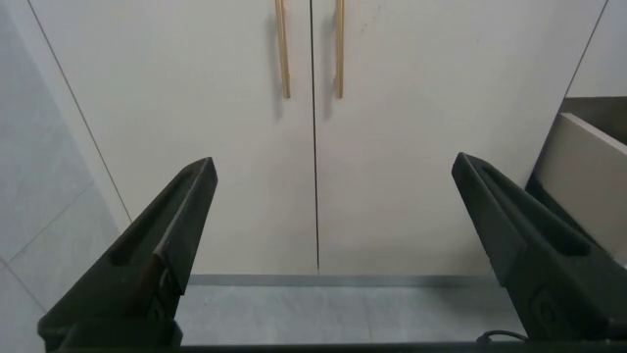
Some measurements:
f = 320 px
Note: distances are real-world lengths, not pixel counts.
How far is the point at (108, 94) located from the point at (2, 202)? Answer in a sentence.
I'd say 20.7 centimetres.
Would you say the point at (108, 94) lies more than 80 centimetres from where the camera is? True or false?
false
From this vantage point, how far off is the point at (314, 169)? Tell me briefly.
Approximately 57.2 centimetres.
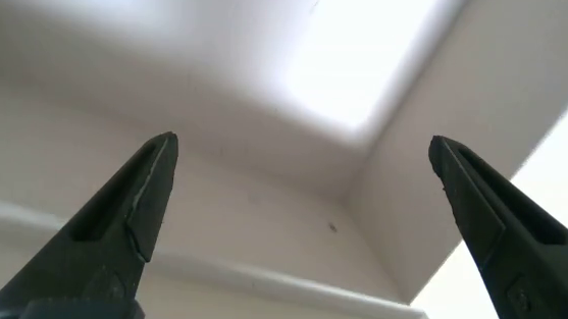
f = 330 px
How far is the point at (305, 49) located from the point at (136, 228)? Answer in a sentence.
I'd say 23.3 centimetres.
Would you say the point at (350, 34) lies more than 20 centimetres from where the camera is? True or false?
true
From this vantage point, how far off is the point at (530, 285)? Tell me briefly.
Approximately 7.7 centimetres.
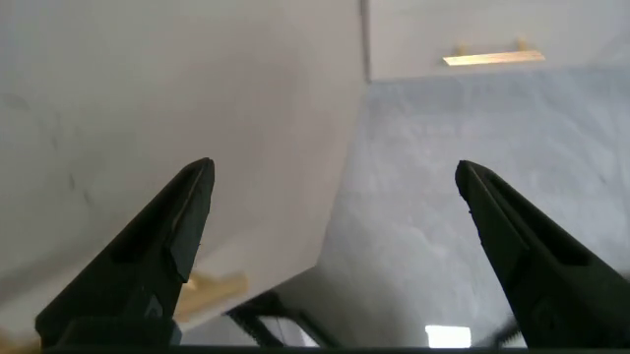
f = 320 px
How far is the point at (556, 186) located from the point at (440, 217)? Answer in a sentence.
I'd say 25.2 centimetres.
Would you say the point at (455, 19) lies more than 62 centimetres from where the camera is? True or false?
false
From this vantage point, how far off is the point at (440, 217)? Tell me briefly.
Approximately 70.5 centimetres.
